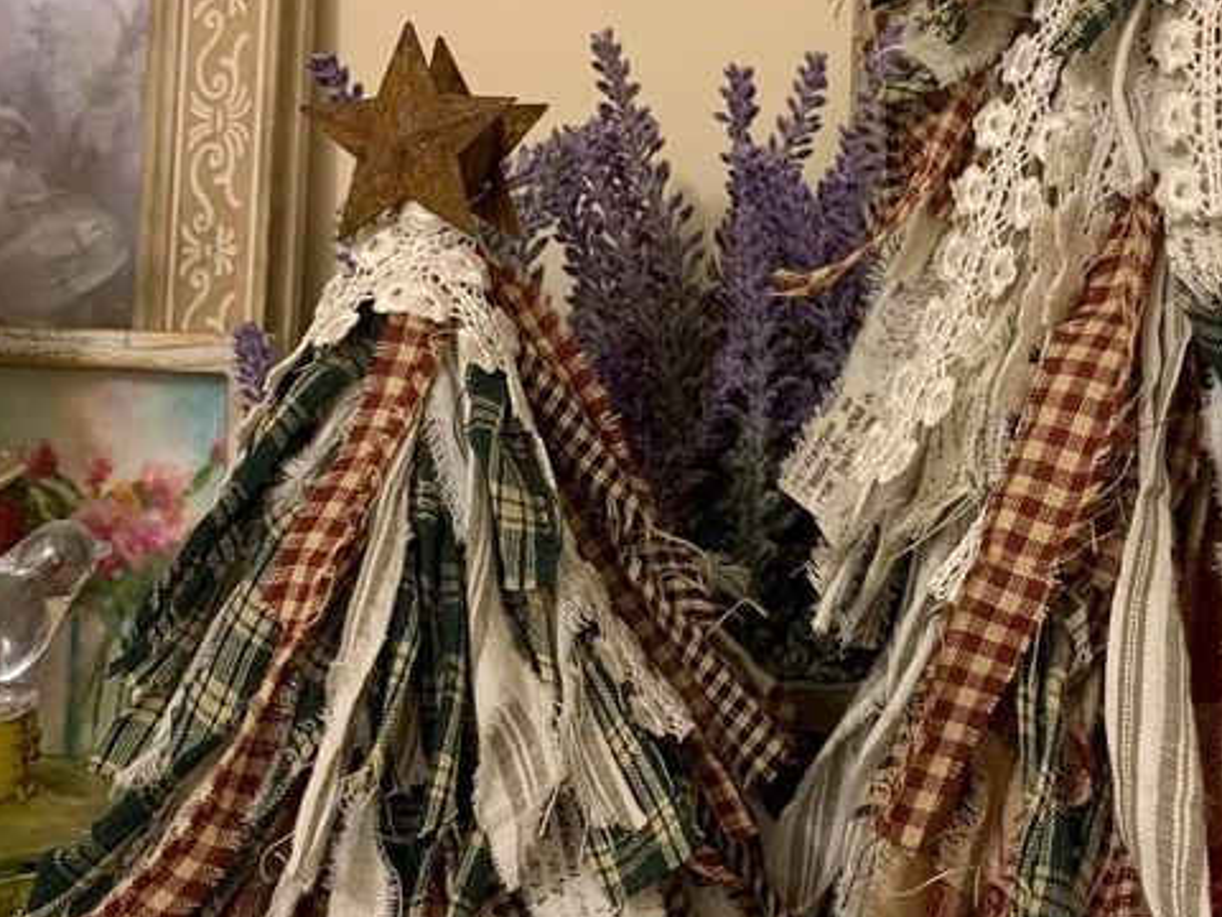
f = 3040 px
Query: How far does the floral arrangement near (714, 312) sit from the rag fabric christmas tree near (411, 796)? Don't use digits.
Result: Seven inches
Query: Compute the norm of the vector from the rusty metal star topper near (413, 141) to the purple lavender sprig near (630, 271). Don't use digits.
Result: Four inches
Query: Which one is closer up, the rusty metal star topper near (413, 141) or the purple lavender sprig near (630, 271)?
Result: The rusty metal star topper
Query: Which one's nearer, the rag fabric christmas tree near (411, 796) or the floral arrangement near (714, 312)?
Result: The rag fabric christmas tree
